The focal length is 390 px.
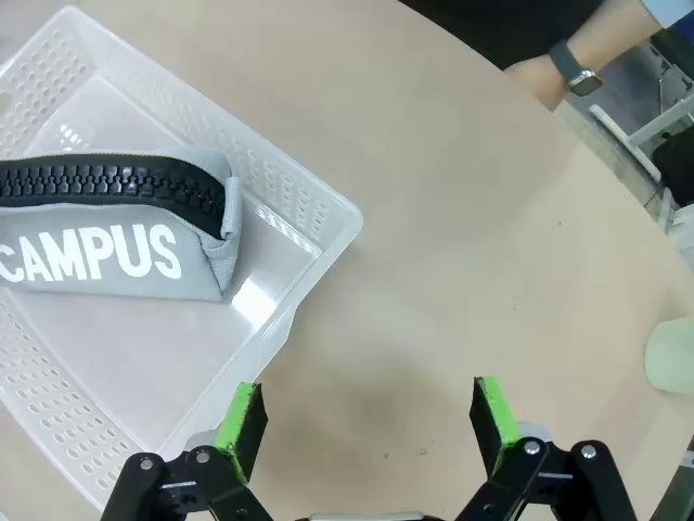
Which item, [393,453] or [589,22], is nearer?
[393,453]

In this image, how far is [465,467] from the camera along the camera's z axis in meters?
0.247

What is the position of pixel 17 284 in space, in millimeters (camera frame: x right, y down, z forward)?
(-236, 11, 209)

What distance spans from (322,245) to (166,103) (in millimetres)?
143

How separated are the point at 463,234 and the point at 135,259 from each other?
0.722 feet

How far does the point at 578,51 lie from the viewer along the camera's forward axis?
308 mm

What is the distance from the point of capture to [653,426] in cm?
26.8

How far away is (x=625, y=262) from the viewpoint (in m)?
0.291

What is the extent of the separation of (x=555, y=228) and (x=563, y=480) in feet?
0.797

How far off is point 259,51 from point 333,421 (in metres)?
0.291

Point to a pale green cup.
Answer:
(672, 357)

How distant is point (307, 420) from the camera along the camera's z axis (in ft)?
0.794

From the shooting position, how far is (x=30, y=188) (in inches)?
6.12

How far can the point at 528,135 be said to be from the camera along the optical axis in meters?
0.300

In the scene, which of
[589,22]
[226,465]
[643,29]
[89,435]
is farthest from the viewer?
[589,22]

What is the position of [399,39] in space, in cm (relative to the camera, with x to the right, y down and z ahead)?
(4.7, -20.2, 30.2)

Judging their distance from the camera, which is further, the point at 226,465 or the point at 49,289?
the point at 49,289

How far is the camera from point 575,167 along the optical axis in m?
0.301
